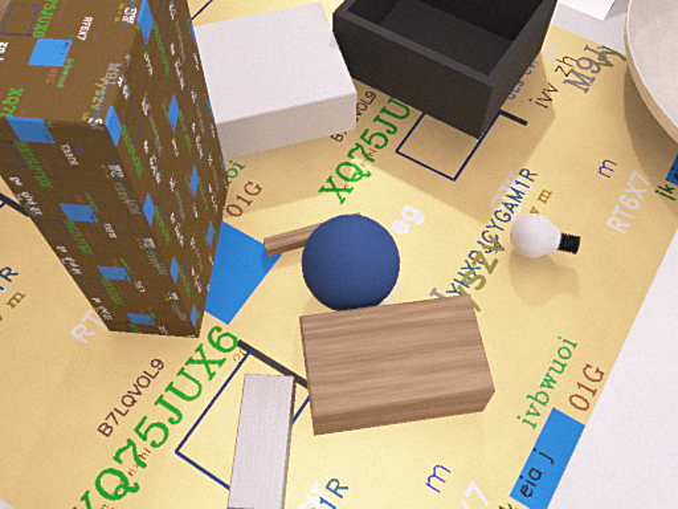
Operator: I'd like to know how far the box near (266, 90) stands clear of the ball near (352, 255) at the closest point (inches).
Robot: 3
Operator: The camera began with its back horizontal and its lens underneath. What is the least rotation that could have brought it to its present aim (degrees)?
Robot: 29
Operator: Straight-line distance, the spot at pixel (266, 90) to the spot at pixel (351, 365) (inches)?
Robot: 8
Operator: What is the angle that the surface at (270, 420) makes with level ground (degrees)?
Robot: 0
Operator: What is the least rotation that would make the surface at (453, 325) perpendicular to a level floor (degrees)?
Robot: 90
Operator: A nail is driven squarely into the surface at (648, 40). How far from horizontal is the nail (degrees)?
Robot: 64
